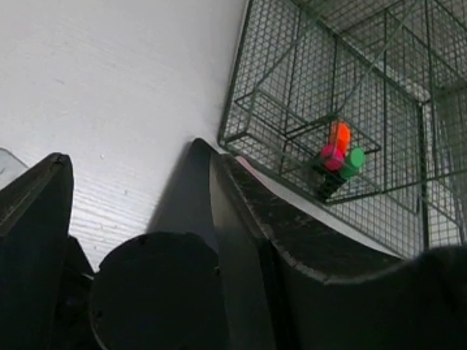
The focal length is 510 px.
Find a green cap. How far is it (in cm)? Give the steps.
Location: (357, 158)
Edge pixels: (345, 179), (361, 149)
Size in the image = √((361 − 345)² + (179 − 149)²) = 34 px
Actual size ≈ 3.8 cm
Depth = focal length × actual size ÷ size in the image = 510 × 3.8 ÷ 34 = 57.0 cm
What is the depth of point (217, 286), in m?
0.205
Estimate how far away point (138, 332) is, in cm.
19.4
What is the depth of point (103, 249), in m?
0.451
